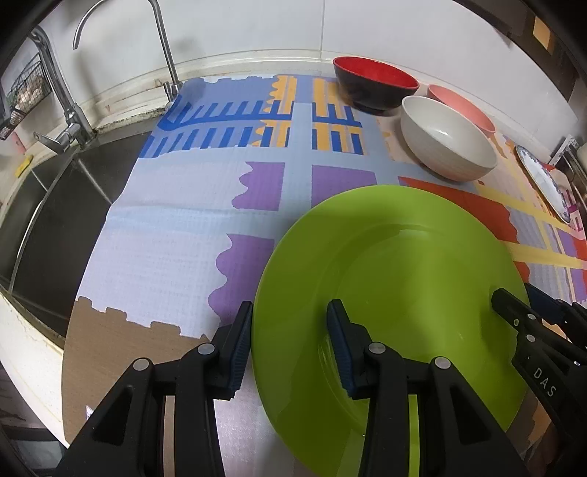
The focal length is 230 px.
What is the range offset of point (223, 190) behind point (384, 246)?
3.9 centimeters
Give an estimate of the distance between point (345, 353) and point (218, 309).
9.0 centimeters
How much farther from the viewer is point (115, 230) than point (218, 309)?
3.2 centimeters
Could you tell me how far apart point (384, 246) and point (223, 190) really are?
13.8 centimeters
